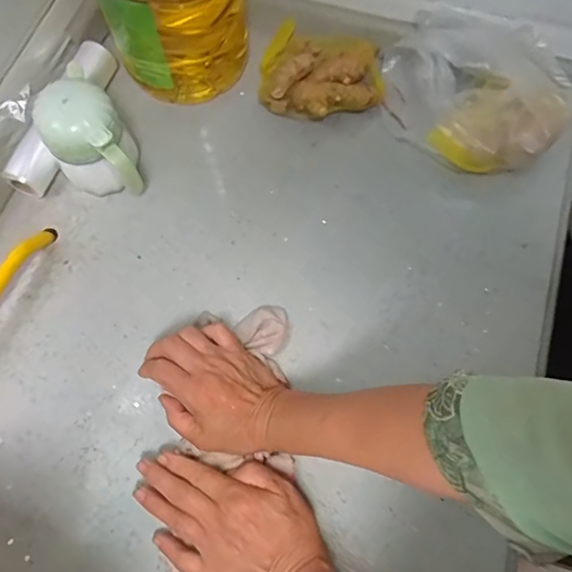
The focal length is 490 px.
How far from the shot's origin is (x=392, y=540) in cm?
45.1

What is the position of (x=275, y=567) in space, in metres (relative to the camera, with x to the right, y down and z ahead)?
(-0.009, 0.228, 0.401)

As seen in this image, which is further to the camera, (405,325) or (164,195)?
(164,195)

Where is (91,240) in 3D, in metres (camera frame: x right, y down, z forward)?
(-0.221, -0.051, 0.560)

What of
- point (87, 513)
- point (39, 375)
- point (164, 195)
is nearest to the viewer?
point (87, 513)

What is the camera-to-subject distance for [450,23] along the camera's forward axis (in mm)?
567

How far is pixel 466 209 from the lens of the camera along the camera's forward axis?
0.552 m

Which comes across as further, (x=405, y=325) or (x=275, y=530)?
(x=405, y=325)

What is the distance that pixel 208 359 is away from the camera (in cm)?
45.0

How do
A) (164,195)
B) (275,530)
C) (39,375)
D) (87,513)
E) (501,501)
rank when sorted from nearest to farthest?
(501,501) → (275,530) → (87,513) → (39,375) → (164,195)

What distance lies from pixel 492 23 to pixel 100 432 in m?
0.604

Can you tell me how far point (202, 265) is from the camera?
550 mm

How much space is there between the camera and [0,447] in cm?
48.4

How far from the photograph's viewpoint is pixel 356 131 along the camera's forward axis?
1.993ft

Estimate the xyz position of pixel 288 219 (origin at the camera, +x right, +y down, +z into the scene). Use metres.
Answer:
(0.003, -0.076, 0.570)

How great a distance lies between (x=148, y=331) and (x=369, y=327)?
235 mm

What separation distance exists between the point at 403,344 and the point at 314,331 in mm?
93

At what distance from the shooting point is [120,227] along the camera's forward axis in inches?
22.25

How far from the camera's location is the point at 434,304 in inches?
20.79

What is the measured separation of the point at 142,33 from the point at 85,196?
19.1 centimetres

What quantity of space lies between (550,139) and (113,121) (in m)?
0.461

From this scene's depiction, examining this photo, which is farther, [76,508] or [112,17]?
[112,17]

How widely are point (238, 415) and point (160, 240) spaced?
0.749ft
